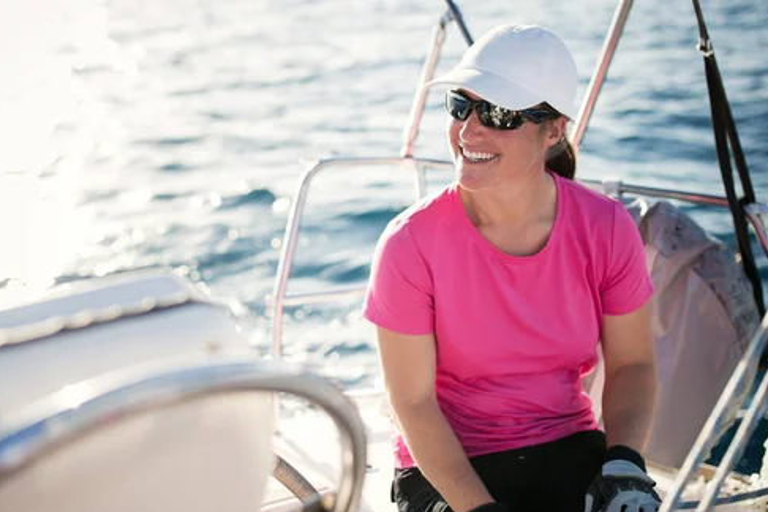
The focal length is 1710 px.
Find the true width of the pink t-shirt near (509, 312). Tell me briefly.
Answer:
About 0.43 m across.
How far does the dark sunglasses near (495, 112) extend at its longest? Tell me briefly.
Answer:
It measures roughly 0.17 m.
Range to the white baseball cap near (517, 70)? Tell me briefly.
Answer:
About 2.63 m.
